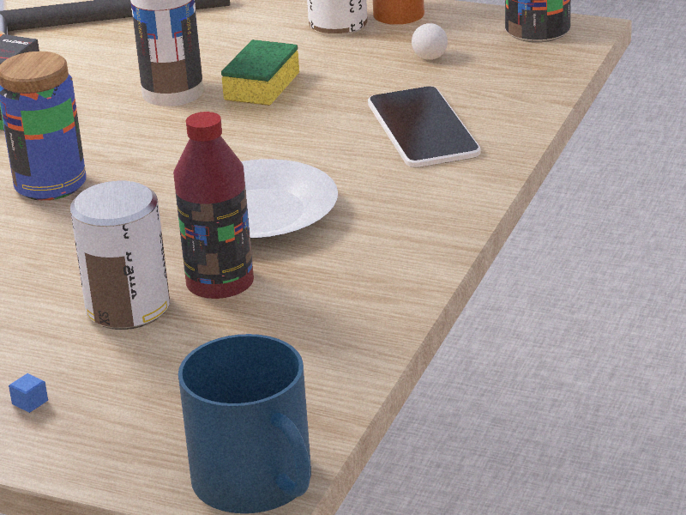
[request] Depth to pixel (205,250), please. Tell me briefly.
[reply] Looks like 1.52 m.
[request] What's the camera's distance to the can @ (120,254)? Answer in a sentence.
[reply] I'd estimate 1.47 m.
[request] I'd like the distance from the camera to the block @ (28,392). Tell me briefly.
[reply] 1.41 m.
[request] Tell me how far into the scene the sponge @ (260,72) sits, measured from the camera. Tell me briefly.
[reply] Looks like 1.86 m.
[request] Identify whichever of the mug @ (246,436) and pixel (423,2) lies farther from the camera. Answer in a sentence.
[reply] My answer is pixel (423,2).
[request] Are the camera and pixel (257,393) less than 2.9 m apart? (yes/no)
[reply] Yes.
